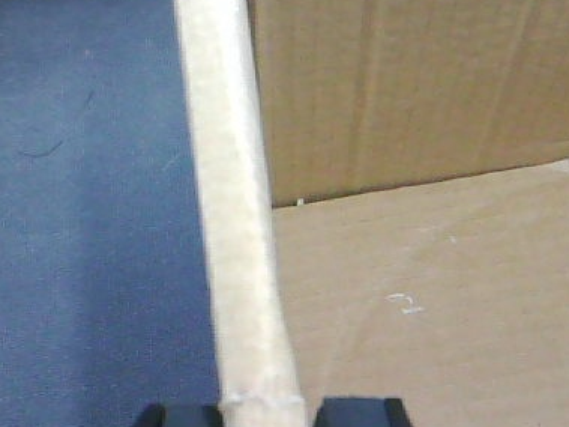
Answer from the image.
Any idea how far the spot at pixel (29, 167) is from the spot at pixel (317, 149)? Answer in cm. 42.9 cm
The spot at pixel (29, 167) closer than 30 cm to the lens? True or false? false
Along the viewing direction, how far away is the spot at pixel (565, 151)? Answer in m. 0.349 m
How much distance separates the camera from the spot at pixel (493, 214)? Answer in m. 0.339 m
